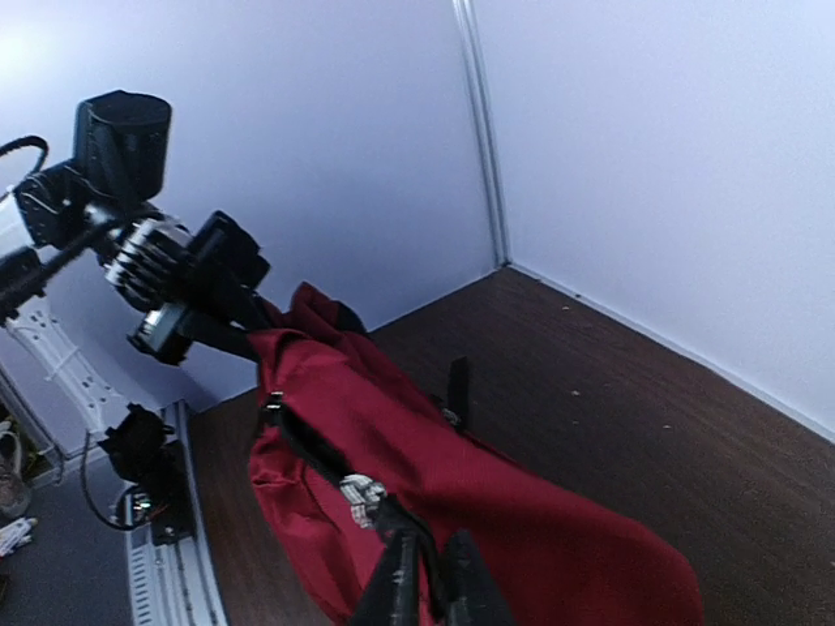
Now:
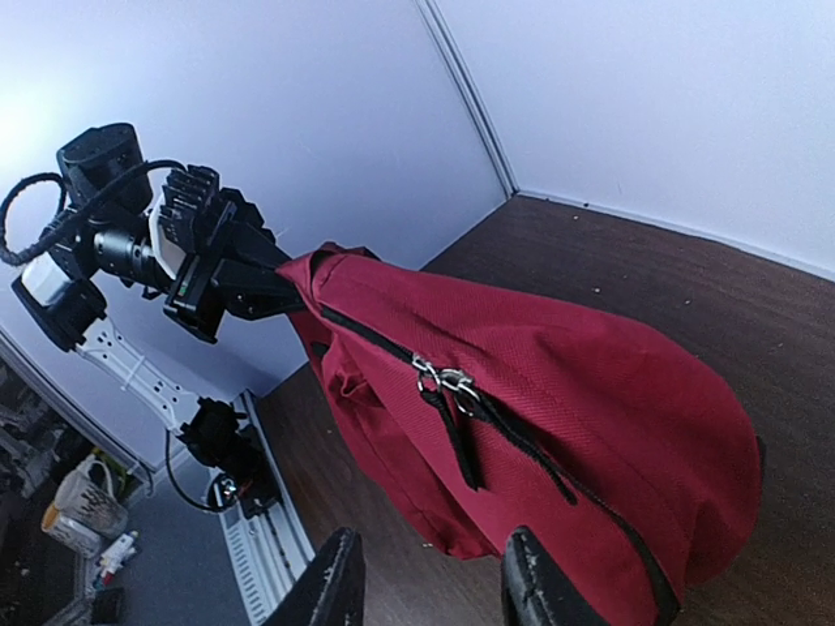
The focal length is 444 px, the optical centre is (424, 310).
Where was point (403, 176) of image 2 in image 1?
[399, 220]
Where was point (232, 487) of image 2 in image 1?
[145, 503]
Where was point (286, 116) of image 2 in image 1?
[296, 125]
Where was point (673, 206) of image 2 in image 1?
[670, 321]
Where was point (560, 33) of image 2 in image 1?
[604, 117]
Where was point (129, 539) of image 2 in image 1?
[26, 525]
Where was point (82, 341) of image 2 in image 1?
[15, 315]
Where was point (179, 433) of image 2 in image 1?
[102, 438]
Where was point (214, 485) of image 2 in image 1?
[126, 496]
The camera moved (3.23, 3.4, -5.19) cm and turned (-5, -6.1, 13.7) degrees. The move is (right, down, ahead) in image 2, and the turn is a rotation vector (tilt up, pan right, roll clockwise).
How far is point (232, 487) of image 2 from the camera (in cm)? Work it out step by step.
Match in image 1: (145, 503)
Lens distortion: too large to triangulate
Depth by eye ≈ 62.9 cm
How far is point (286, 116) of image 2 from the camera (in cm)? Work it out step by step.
Match in image 1: (296, 125)
Lens distortion: too large to triangulate
Depth by eye ≈ 70.7 cm
